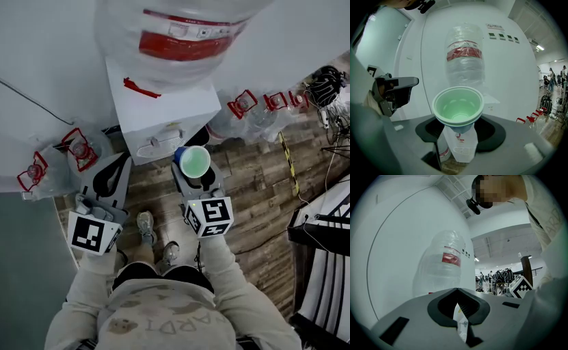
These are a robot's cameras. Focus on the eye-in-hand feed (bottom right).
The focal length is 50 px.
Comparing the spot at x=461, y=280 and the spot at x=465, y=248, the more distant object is the spot at x=465, y=248.
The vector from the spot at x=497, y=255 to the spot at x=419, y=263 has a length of 6009 mm.
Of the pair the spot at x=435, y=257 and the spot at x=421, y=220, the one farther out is the spot at x=421, y=220.
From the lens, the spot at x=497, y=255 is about 4467 mm away.
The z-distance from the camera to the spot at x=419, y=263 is 331 mm.
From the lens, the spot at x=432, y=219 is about 471 mm away.
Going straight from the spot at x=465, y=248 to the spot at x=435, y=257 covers 921 mm.
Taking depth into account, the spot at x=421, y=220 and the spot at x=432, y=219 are 161 mm apart.
